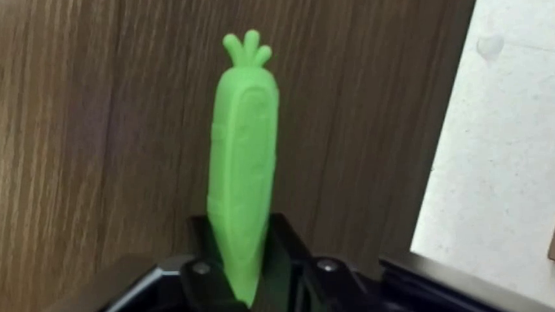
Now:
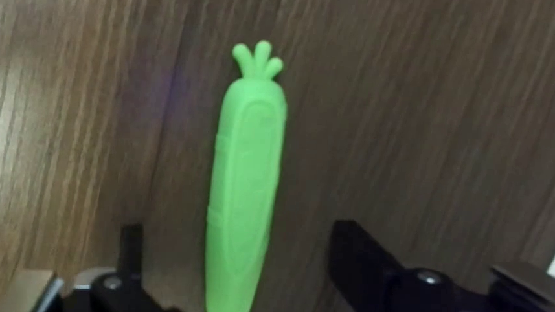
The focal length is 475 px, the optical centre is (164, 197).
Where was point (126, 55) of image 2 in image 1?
out of view
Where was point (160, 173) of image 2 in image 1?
[124, 40]
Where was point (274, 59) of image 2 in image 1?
moved
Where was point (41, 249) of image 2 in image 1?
[28, 121]
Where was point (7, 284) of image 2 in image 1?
[1, 158]
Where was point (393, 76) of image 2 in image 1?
out of view
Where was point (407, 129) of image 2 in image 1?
out of view
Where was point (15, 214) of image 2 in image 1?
[2, 90]
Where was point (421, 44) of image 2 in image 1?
out of view
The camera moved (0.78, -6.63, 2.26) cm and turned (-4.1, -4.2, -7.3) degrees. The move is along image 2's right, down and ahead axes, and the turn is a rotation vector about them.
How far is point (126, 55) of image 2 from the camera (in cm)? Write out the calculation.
Match in image 1: out of view, so can't triangulate
Estimated depth ≈ 14.6 cm
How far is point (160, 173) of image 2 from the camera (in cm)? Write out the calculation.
Match in image 1: (124, 40)
Lens distortion: small
Without the rotation = (124, 40) rotated by (4.1, 4.2, 7.3) degrees = (181, 0)
Shift in y = 0 − 173 = -173 px
Pixels from centre = 0 − 197 = -197 px
Depth = (focal length × move down − pixels from centre × move ahead) ÷ shift = (475 × (-6.63) − (-197) × 2.26) ÷ (-173) = (-3149.25 − (-445.22)) ÷ (-173) = -2704.03 ÷ (-173) = 15.6 cm
